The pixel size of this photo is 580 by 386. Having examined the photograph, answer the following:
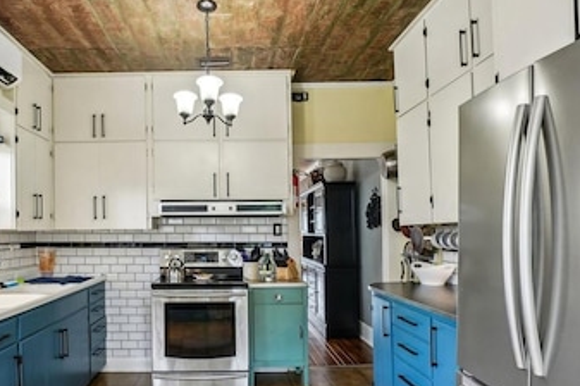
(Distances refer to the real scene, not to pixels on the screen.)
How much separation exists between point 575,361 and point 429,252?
2.51 meters

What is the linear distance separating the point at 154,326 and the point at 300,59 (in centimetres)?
250

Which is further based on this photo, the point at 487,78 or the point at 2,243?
the point at 2,243

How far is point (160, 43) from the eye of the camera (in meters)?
3.37

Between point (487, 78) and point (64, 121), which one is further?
point (64, 121)

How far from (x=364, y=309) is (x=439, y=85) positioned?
3.29 m

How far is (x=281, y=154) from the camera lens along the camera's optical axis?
13.1ft

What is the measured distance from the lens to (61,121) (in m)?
3.77

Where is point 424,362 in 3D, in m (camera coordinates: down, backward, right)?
(0.92, -2.40, 0.70)

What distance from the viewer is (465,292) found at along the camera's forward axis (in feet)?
5.60

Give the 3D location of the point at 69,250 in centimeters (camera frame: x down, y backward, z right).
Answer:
(55, -391, -211)

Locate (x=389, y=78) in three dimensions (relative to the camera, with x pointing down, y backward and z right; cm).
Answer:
(-106, -450, 89)

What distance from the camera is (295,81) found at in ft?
14.5

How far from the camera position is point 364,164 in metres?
5.72

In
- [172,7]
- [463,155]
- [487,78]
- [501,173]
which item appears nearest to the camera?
[501,173]

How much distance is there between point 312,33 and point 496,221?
7.51ft

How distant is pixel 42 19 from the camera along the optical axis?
287cm

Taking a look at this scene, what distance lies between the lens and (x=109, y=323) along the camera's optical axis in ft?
12.7

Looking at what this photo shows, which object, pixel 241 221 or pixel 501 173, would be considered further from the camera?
pixel 241 221

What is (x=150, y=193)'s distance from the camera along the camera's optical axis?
3.81 m

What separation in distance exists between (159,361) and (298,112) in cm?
262

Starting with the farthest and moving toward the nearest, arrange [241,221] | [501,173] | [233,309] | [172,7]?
1. [241,221]
2. [233,309]
3. [172,7]
4. [501,173]

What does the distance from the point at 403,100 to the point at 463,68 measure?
2.50 feet
